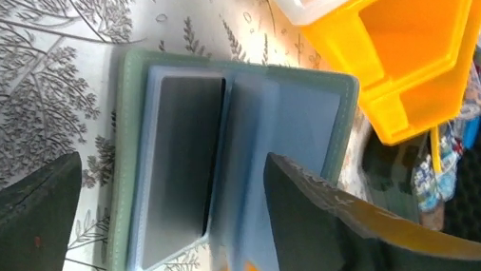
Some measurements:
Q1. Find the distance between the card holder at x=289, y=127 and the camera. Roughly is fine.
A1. About 18 cm.

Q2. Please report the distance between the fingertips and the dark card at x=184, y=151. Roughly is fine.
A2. About 4 cm.

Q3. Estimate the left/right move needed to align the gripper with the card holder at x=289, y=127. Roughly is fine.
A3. 5 cm right.

